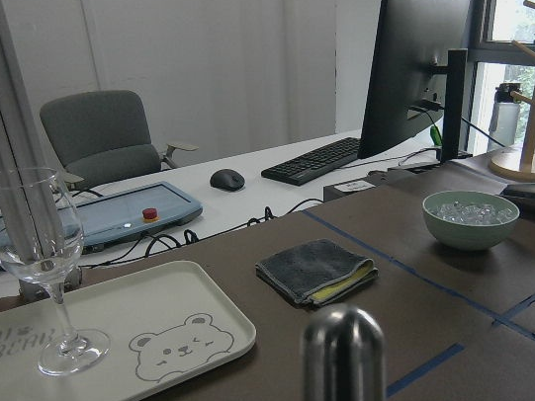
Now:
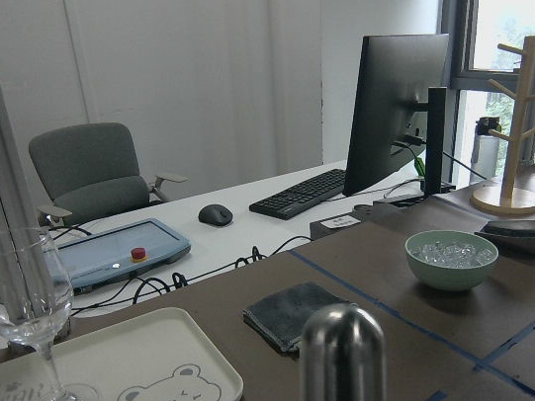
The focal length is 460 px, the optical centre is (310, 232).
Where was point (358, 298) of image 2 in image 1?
[373, 256]
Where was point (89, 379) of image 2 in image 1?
[101, 325]
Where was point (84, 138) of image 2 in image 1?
[95, 105]
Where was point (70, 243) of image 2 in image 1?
[82, 204]
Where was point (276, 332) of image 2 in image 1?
[289, 285]
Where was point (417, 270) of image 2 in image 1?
[435, 229]
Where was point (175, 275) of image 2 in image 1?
[187, 232]
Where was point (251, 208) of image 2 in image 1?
[263, 174]
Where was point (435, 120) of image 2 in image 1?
[455, 81]
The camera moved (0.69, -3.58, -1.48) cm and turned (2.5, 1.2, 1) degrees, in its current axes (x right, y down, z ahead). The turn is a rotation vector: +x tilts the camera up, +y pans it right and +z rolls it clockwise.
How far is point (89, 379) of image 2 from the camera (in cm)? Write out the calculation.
Same point in image 1: (101, 325)
Lens distortion: small
Without the rotation = (101, 325) rotated by (-2.5, -1.2, -1) degrees = (89, 351)
Disparity in y = 351 - 379 = -28 px
Pixels from centre = 351 - 232 = 119 px
Depth = (focal length * move down - pixels from centre * move ahead) / disparity = (460 * (-3.58) - 119 * (-1.48)) / (-28) = (-1646.8 - (-176.12)) / (-28) = -1470.68 / (-28) = 52.5 cm
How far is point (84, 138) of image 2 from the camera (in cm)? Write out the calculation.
Same point in image 1: (95, 105)
Lens distortion: small
Without the rotation = (95, 105) rotated by (-2.5, -1.2, -1) degrees = (84, 129)
Disparity in y = 129 - 138 = -9 px, too small to triangulate
Depth by eye ≈ 198.0 cm
